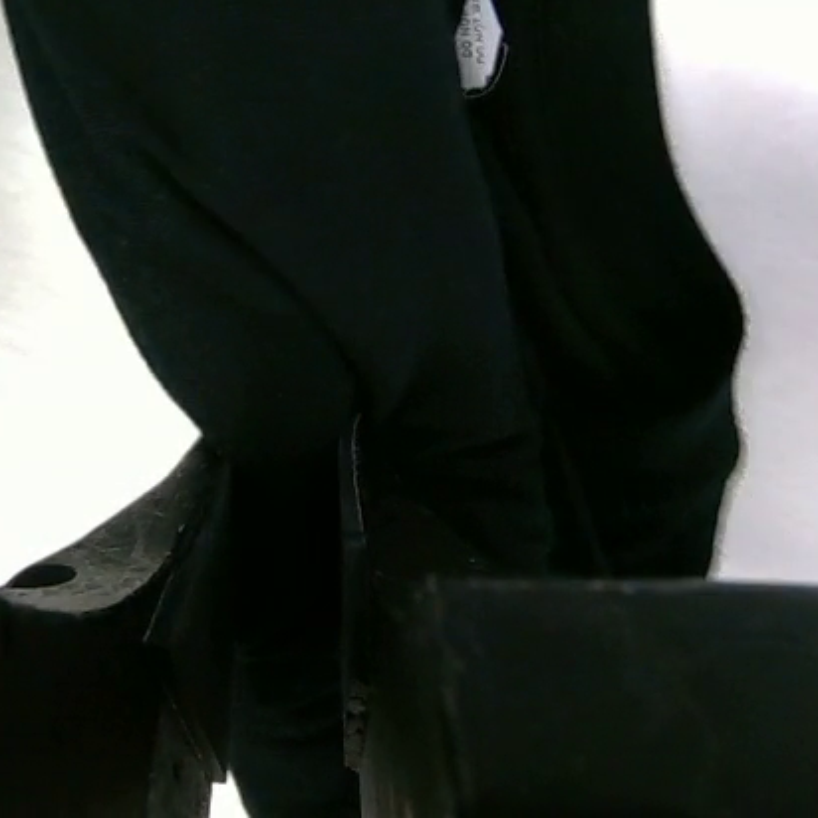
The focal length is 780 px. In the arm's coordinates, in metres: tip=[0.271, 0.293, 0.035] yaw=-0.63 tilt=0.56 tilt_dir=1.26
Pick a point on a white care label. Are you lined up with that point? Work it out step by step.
White care label: pixel (475, 34)
Going straight down, the gripper lands at: (320, 384)
Error right in the picture ≈ 0.030 m
Error up in the picture ≈ 0.071 m
Picture right, in the arm's axes = (cos(yaw), sin(yaw)) = (cos(-0.63), sin(-0.63)) = (0.808, -0.589)
Picture up, in the arm's axes = (-sin(yaw), cos(yaw)) = (0.589, 0.808)
Move = error right · picture right + error up · picture up = 0.030 · (0.808, -0.589) + 0.071 · (0.589, 0.808) = (0.066, 0.040) m
New position = tip + move = (0.271, 0.293) + (0.066, 0.040) = (0.337, 0.333) m
Distance to move = √(0.066² + 0.040²) = 0.077 m
Lined up (within 0.02 m)? 0.077 ≥ 0.02, so no
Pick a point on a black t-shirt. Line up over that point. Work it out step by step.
Black t-shirt: pixel (265, 223)
Going straight down, the gripper lands at: (320, 384)
Error right in the picture ≈ 0.001 m
Error up in the picture ≈ 0.044 m
Picture right, in the arm's axes = (cos(yaw), sin(yaw)) = (cos(-0.63), sin(-0.63)) = (0.808, -0.589)
Picture up, in the arm's axes = (-sin(yaw), cos(yaw)) = (0.589, 0.808)
Move = error right · picture right + error up · picture up = 0.001 · (0.808, -0.589) + 0.044 · (0.589, 0.808) = (0.027, 0.035) m
New position = tip + move = (0.271, 0.293) + (0.027, 0.035) = (0.298, 0.328) m
Distance to move = √(0.027² + 0.035²) = 0.044 m
Lined up already (within 0.02 m)? 0.044 ≥ 0.02, so no
